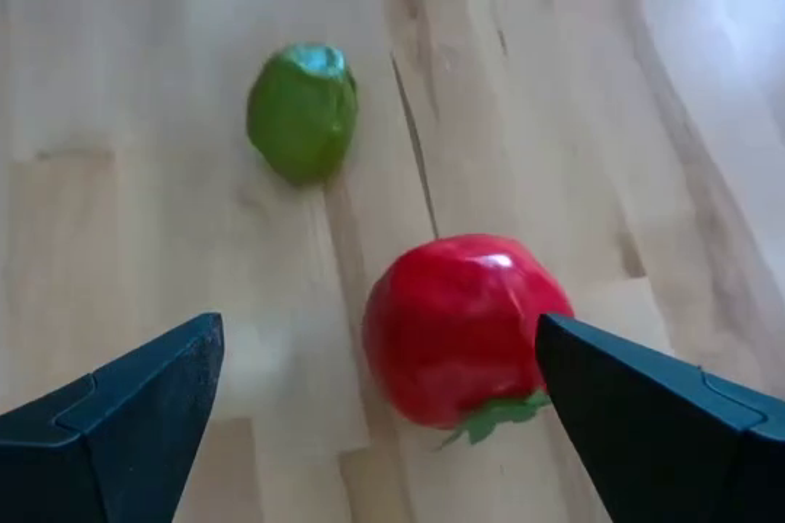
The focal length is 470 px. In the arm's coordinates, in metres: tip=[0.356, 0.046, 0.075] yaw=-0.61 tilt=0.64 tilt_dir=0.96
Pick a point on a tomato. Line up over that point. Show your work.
Tomato: at (460, 298)
Where the gripper would land: (380, 355)
Gap right in the picture ≈ 0.022 m
Gap up in the picture ≈ 0.014 m
Picture right, in the arm's axes = (cos(yaw), sin(yaw)) = (cos(-0.61), sin(-0.61)) = (0.820, -0.573)
Picture up, in the arm's axes = (-sin(yaw), cos(yaw)) = (0.573, 0.820)
Move = gap right · picture right + gap up · picture up = 0.022 · (0.820, -0.573) + 0.014 · (0.573, 0.820) = (0.026, -0.001) m
New position = tip + move = (0.356, 0.046) + (0.026, -0.001) = (0.382, 0.045) m
Length of the move = √(0.026² + (-0.001)²) = 0.026 m
Already lined up (within 0.02 m)? 0.026 ≥ 0.02, so no
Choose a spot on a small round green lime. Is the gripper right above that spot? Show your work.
Small round green lime: at (301, 111)
Where the gripper would land: (380, 355)
Gap right in the picture ≈ -0.026 m
Gap up in the picture ≈ 0.087 m
Picture right, in the arm's axes = (cos(yaw), sin(yaw)) = (cos(-0.61), sin(-0.61)) = (0.820, -0.573)
Picture up, in the arm's axes = (-sin(yaw), cos(yaw)) = (0.573, 0.820)
Move = gap right · picture right + gap up · picture up = -0.026 · (0.820, -0.573) + 0.087 · (0.573, 0.820) = (0.029, 0.086) m
New position = tip + move = (0.356, 0.046) + (0.029, 0.086) = (0.385, 0.132) m
Length of the move = √(0.029² + 0.086²) = 0.091 m
Lined up (within 0.02 m)? 0.091 ≥ 0.02, so no
